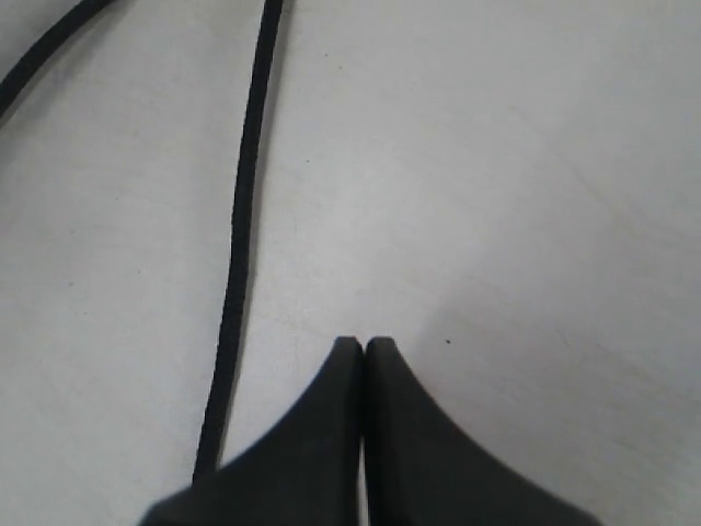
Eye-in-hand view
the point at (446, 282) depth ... 18.1cm
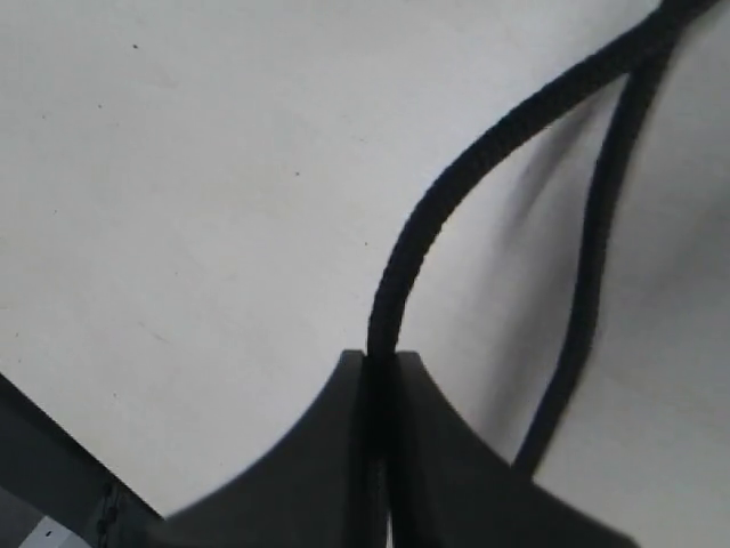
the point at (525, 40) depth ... 13.6cm
